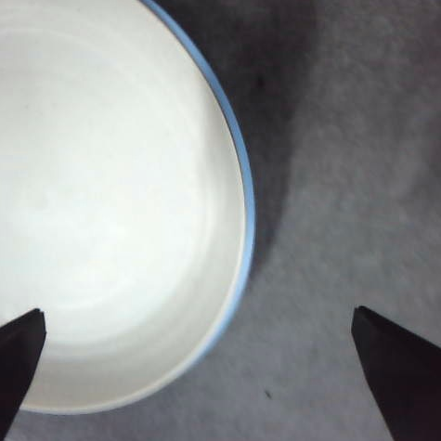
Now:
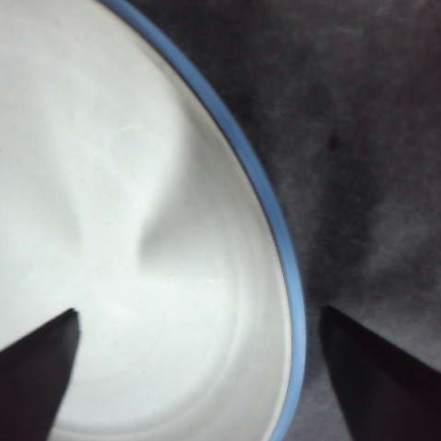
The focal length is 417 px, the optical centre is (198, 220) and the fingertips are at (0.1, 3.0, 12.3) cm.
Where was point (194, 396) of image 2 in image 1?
[177, 292]
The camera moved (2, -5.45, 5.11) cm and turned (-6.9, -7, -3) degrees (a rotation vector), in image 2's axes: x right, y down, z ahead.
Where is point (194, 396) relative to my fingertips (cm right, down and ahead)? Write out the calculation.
Match in image 1: (177, 292)
Lens distortion: small
Corrected for the turn = (177, 292) rotated by (6.9, 7, 3) degrees = (226, 241)
Shift in y = 241 - 396 = -155 px
Pixels from centre = 241 - 220 = 21 px
Depth = (focal length · move down - pixels from centre · move ahead) / shift = (417 · (-5.45) - 21 · 5.11) / (-155) = (-2272.65 - 107.31) / (-155) = -2379.96 / (-155) = 15.4 cm
Right of the camera = (x - centre x) · depth / focal length = (194 - 198) · 15.4 / 417 = -0.1 cm
Down from the camera = (y - centre y) · depth / focal length = (396 - 220) · 15.4 / 417 = 6.5 cm
From the fingertips = (right, down, depth) - fingertips = (-0.1, 6.5, 15.4) - (0.1, 3.0, 12.3) = (-0.2, 3.5, 3.1) cm
Between the fingers? no
